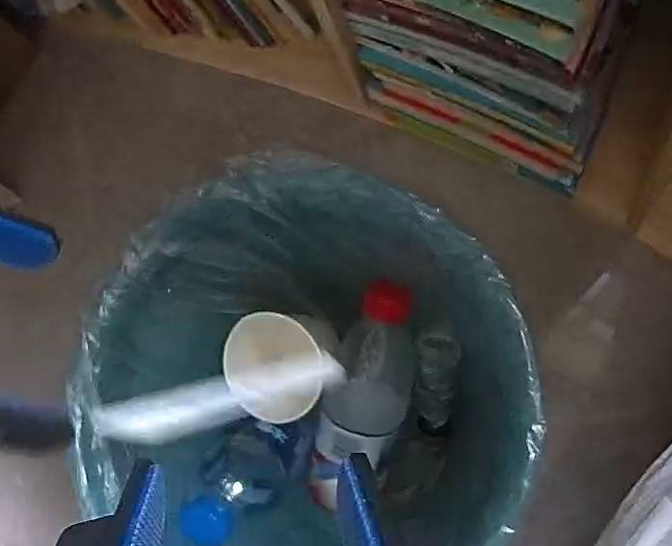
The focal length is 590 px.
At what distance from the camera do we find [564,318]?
1.561 feet

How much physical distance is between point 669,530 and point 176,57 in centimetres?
69.0

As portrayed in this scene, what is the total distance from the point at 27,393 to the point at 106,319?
404 millimetres

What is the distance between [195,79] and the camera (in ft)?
2.175

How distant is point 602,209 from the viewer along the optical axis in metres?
0.485

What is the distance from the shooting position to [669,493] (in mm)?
247

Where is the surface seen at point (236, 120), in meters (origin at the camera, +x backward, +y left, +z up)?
(-0.631, 0.106, 0.170)

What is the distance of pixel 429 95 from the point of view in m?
0.479

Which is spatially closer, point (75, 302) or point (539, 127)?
point (539, 127)

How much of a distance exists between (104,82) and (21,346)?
14.08 inches

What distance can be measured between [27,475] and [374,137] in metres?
0.530

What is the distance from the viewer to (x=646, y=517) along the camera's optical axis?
0.248 metres

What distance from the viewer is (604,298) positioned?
0.470 meters

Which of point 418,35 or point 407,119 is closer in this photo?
point 418,35

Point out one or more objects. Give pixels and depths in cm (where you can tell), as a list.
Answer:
- cup [273,367]
- blurred marker [164,411]
- bin [517,377]: 23.3 cm

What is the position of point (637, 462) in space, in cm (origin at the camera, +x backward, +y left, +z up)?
(-42.8, -25.7, -14.7)

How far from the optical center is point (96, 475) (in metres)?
0.274

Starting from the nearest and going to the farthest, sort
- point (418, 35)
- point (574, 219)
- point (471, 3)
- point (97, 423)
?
point (97, 423)
point (471, 3)
point (418, 35)
point (574, 219)
